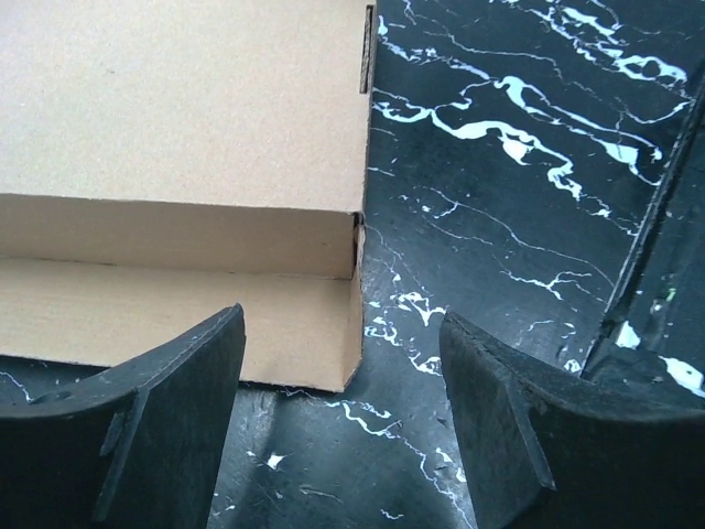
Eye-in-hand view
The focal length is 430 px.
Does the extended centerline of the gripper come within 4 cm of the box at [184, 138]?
Nope

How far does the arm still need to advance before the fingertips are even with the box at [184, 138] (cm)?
7.5 cm

